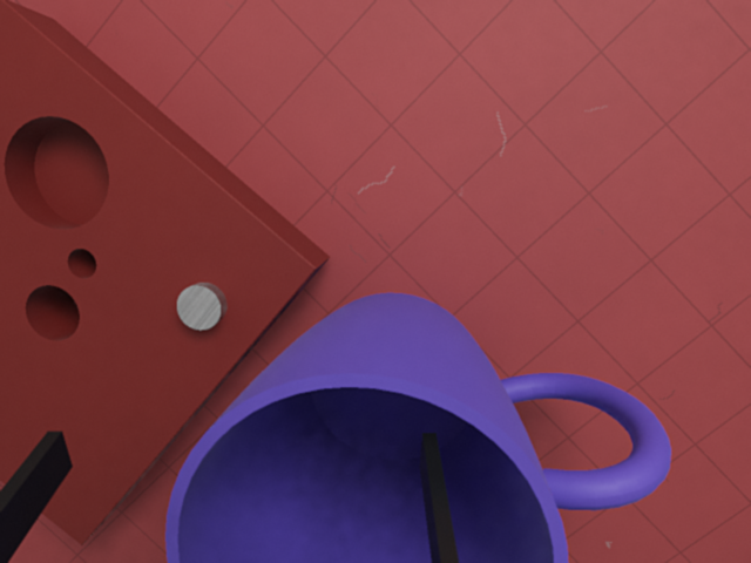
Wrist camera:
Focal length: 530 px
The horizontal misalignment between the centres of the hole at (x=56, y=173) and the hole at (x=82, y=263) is 4 cm.
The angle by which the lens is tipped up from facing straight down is 13°.
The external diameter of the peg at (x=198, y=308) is 2 cm.
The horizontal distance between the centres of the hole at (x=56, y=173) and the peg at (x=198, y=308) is 8 cm.
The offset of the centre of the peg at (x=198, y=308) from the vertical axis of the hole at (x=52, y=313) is 7 cm.
